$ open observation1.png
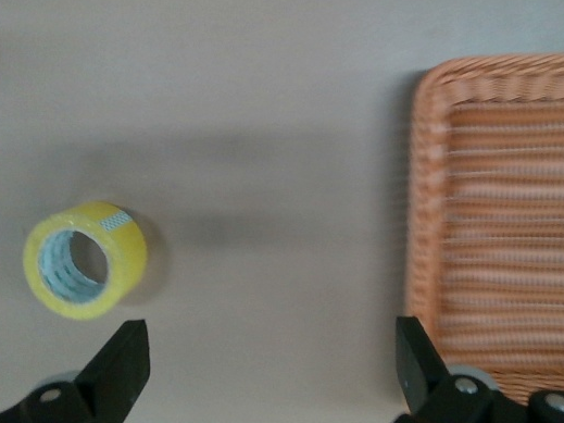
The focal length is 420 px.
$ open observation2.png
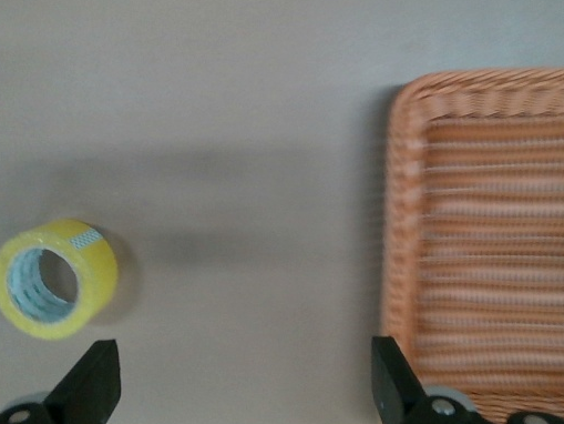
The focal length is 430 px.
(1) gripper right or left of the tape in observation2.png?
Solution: right
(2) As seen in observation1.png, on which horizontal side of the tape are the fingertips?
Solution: right
